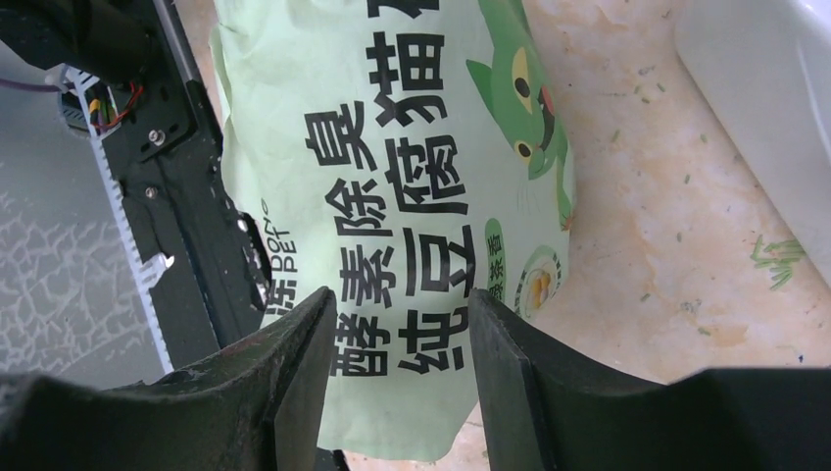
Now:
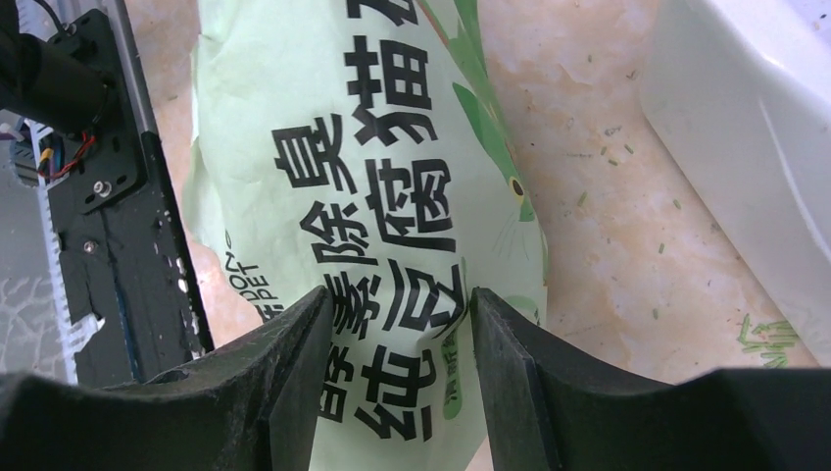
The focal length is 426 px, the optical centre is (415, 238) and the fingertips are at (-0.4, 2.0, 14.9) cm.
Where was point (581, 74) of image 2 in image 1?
[618, 15]
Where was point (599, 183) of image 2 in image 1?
[631, 121]
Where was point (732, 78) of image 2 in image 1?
[771, 24]
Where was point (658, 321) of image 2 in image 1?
[681, 243]
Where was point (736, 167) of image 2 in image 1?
[764, 103]
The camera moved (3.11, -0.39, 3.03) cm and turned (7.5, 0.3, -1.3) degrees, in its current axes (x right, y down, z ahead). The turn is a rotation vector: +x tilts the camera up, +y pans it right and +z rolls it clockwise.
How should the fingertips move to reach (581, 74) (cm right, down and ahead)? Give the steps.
Match in image 1: (618, 15)
Lens distortion: small
Corrected for the turn = (618, 15) rotated by (-7.5, -0.3, 1.3) degrees = (608, 87)
Parallax in x = 608 − 581 = 27 px
Pixels from centre = 608 − 415 = 193 px
Depth = (focal length × move right − pixels from centre × move ahead) ÷ parallax = (426 × 3.11 − 193 × 3.03) ÷ 27 = (1324.86 − 584.79) ÷ 27 = 740.07 ÷ 27 = 27.4 cm
Right of the camera ≈ 10.8 cm
Down from the camera ≈ -10.7 cm
Offset = (right, down, depth) − fingertips = (10.8, -10.7, 27.4) − (-0.4, 2.0, 14.9) = (11.2, -12.7, 12.5) cm
Between the fingers? no
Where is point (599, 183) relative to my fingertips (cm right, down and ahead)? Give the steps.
Match in image 1: (631, 121)
Lens distortion: small
Corrected for the turn = (631, 121) rotated by (-7.5, -0.3, 1.3) degrees = (625, 184)
Parallax in x = 625 − 599 = 26 px
Pixels from centre = 625 − 415 = 210 px
Depth = (focal length × move right − pixels from centre × move ahead) ÷ parallax = (426 × 3.11 − 210 × 3.03) ÷ 26 = (1324.86 − 636.3) ÷ 26 = 688.56 ÷ 26 = 26.5 cm
Right of the camera = (x − centre x) × depth ÷ focal length = (599 − 415) × 26.5 ÷ 426 = 11.4 cm
Down from the camera = (y − centre y) × depth ÷ focal length = (183 − 238) × 26.5 ÷ 426 = -3.4 cm
Offset = (right, down, depth) − fingertips = (11.4, -3.4, 26.5) − (-0.4, 2.0, 14.9) = (11.8, -5.4, 11.6) cm
Between the fingers? no
